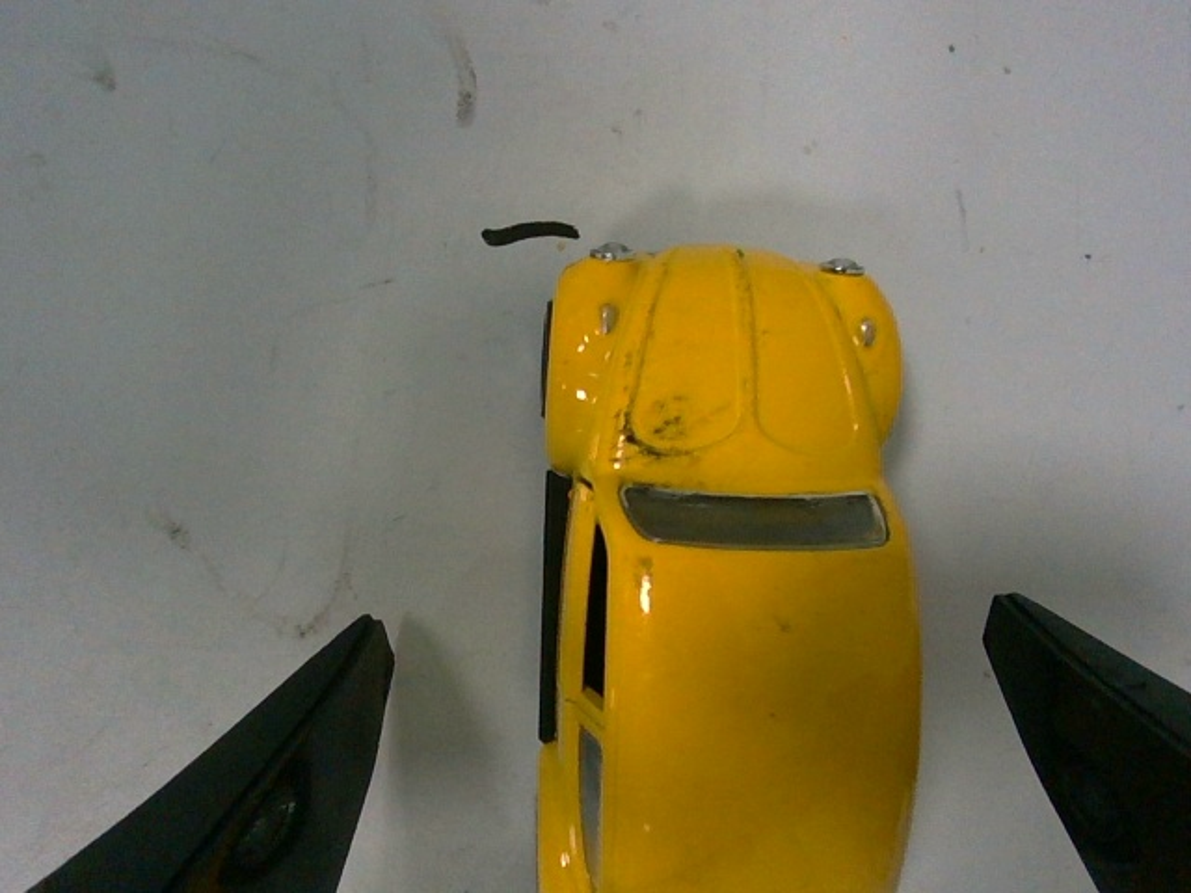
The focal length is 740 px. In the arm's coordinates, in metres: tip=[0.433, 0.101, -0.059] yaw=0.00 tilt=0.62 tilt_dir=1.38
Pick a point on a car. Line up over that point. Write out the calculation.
Car: pixel (734, 596)
Going straight down, the gripper lands at: (654, 621)
Offset right in the picture ≈ 0.004 m
Offset up in the picture ≈ 0.005 m
Picture right, in the arm's axes = (cos(yaw), sin(yaw)) = (cos(0.00), sin(0.00)) = (1.000, 0.000)
Picture up, in the arm's axes = (-sin(yaw), cos(yaw)) = (0.000, 1.000)
Move = offset right × picture right + offset up × picture up = 0.004 × (1.000, 0.000) + 0.005 × (0.000, 1.000) = (0.004, 0.005) m
Target = tip + move = (0.433, 0.101) + (0.004, 0.005) = (0.437, 0.106) m
Length of the move = √(0.004² + 0.005²) = 0.006 m
Lined up to begin with (within 0.02 m)? 0.006 < 0.02, so yes
